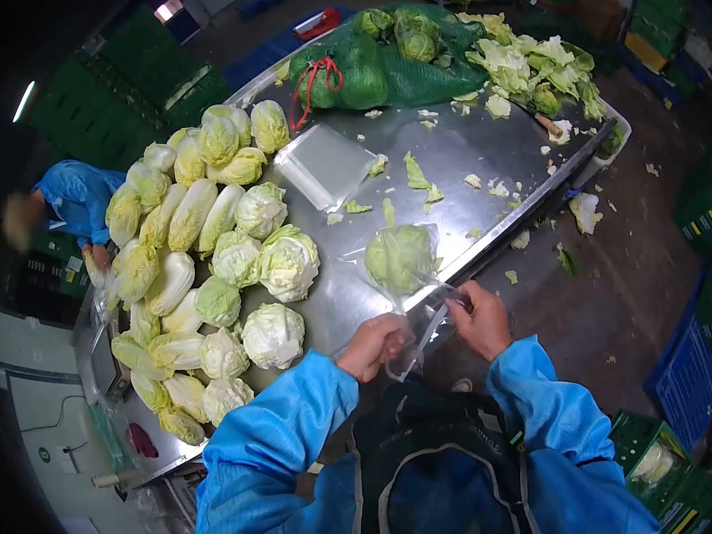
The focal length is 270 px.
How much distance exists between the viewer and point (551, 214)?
113.1 centimetres

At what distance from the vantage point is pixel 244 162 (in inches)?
26.53

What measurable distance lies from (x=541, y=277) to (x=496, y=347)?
1.109 m

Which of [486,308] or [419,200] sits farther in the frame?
[419,200]

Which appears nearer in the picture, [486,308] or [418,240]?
[486,308]

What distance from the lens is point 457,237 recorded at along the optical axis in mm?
553

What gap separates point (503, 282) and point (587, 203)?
0.704 m

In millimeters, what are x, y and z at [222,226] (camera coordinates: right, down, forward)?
(-362, -107, 669)

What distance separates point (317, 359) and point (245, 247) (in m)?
0.352

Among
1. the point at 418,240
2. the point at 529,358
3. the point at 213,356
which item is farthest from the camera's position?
the point at 213,356

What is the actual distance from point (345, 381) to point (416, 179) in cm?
47.1

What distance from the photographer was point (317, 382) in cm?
33.1

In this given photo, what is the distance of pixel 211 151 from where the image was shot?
62.8cm

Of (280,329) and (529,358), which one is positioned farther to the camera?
(280,329)

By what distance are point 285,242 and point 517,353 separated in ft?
1.517

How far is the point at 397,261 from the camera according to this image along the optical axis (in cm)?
45.1

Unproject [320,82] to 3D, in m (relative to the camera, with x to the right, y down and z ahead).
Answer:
(-0.114, -0.515, 0.636)

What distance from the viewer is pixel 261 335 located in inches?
19.26

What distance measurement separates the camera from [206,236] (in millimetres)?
660

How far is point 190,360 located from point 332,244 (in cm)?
46.7

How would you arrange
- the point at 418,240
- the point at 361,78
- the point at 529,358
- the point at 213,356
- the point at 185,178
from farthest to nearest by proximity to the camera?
1. the point at 185,178
2. the point at 361,78
3. the point at 213,356
4. the point at 418,240
5. the point at 529,358

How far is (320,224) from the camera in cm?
66.4

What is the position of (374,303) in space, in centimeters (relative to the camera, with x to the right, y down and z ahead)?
(3.7, 7.7, 56.9)
